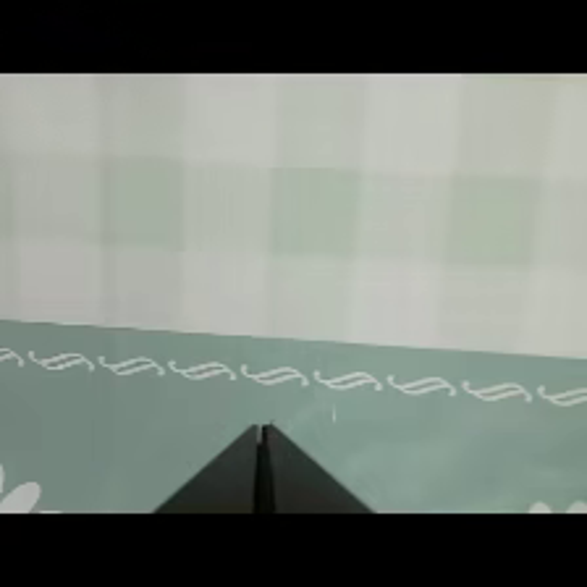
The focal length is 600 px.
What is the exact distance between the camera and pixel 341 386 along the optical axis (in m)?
0.309

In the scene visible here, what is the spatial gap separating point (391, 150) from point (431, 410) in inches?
5.14

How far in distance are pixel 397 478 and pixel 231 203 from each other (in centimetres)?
16.4

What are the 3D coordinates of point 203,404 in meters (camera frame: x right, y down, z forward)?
(-0.027, 0.042, 0.316)

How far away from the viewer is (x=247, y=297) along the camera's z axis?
0.300m

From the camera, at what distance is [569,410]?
0.301 m

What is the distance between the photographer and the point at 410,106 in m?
0.271

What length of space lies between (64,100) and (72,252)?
71 mm

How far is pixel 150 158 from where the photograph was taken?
286 mm

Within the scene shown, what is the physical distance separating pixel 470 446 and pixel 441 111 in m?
0.163

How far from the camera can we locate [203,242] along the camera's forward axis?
11.63 inches

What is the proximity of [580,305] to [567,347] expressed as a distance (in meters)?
0.021

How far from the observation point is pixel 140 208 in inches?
11.55

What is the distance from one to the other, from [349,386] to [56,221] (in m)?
0.169

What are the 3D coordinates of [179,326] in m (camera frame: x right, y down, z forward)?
(-0.038, 0.000, 0.305)

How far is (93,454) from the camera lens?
0.326 m

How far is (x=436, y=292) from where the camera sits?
0.962 ft

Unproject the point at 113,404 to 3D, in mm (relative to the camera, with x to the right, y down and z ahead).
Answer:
(-75, 42, 320)
